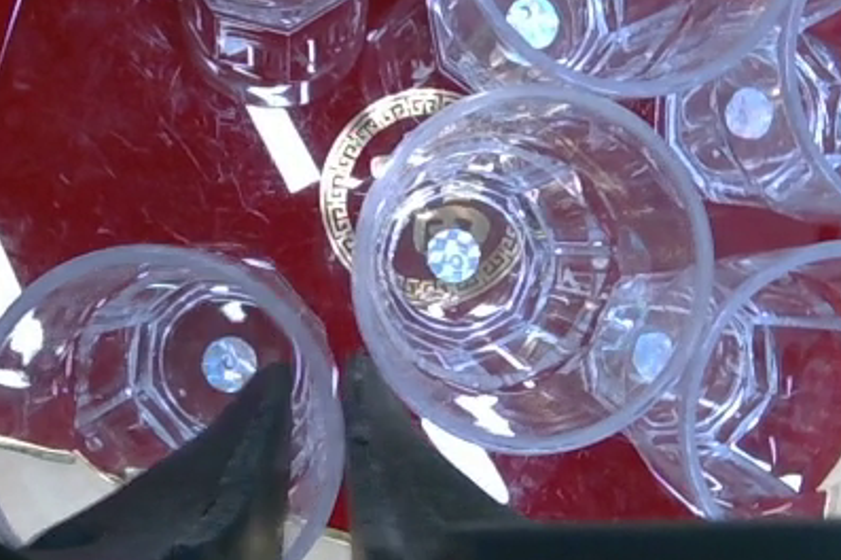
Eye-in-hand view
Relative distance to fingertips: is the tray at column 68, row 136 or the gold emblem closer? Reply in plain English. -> Closer one's the gold emblem.
